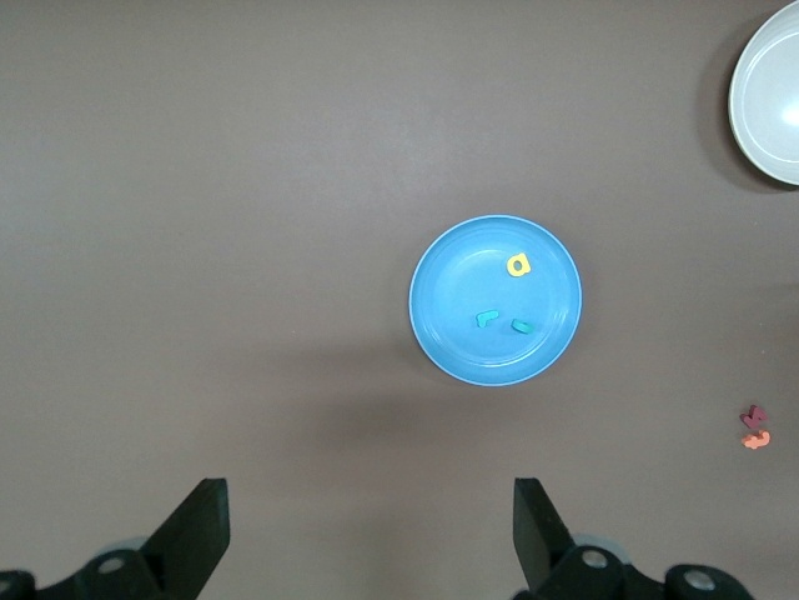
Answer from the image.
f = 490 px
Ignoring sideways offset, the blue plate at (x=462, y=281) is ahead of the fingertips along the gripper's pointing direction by 406 mm.
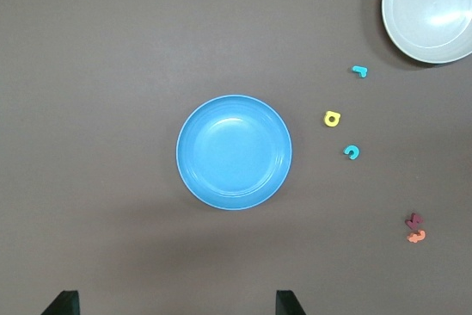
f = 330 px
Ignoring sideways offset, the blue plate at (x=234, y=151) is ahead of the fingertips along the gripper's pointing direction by 427 mm.
